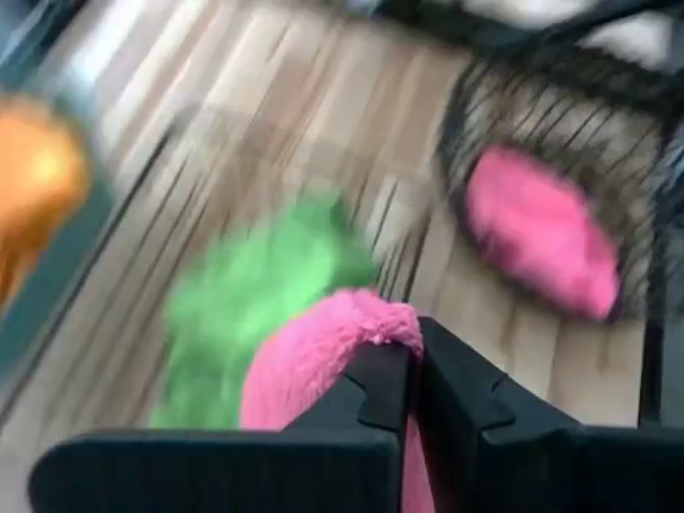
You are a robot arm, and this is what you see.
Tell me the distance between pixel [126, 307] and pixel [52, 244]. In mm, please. 88mm
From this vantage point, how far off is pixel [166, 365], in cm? 42cm
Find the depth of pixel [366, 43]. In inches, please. 23in
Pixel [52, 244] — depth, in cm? 39cm
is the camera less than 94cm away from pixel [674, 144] yep
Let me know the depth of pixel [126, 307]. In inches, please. 17in
